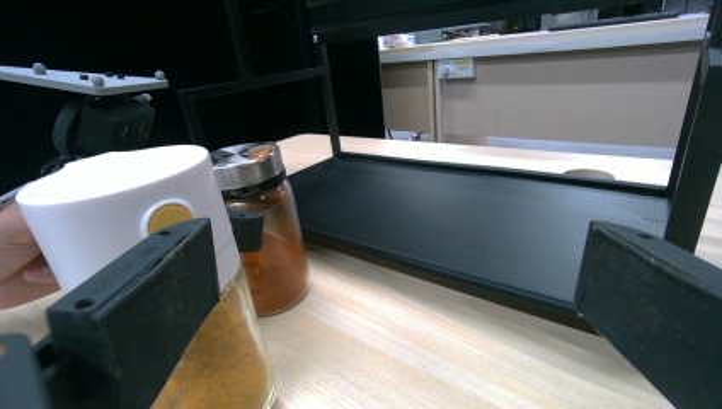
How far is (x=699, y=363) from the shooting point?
0.06 metres

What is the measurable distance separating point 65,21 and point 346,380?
1.42 m

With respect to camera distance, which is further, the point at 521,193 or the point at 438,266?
the point at 521,193

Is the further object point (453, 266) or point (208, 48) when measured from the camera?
point (208, 48)

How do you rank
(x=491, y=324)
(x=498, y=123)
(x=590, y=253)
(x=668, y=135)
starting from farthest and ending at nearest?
(x=498, y=123)
(x=668, y=135)
(x=491, y=324)
(x=590, y=253)

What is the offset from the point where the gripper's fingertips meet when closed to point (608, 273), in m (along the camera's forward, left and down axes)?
(-0.029, -0.047, 0.009)

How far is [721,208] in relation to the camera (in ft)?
1.14

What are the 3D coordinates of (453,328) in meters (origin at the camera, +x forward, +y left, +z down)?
(0.220, -0.056, 0.073)

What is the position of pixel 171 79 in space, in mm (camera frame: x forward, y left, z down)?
(1359, 698, -463)

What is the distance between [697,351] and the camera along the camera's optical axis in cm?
6.4

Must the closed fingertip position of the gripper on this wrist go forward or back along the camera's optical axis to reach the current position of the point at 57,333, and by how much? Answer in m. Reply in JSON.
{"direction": "back", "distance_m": 0.058}

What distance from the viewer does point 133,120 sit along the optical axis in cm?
24.5

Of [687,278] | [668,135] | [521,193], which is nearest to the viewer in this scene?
[687,278]

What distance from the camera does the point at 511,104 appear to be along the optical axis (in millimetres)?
1617

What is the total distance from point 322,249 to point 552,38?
59.28 inches

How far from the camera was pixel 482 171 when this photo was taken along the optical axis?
43.6 cm

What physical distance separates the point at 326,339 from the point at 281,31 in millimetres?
1672

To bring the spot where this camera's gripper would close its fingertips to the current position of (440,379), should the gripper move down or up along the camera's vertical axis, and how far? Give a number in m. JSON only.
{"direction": "down", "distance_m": 0.082}

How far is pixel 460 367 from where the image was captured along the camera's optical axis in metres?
0.19

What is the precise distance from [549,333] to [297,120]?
166.9 cm

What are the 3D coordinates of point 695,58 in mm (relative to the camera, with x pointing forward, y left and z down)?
(1212, -1102, -480)

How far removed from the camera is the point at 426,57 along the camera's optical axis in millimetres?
1736

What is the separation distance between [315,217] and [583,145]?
4.982ft

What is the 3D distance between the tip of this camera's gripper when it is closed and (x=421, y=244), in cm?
19.9

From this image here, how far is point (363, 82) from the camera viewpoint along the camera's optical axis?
4.856 ft

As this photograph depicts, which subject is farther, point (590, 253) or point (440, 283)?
point (440, 283)

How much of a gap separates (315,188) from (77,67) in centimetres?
115.1
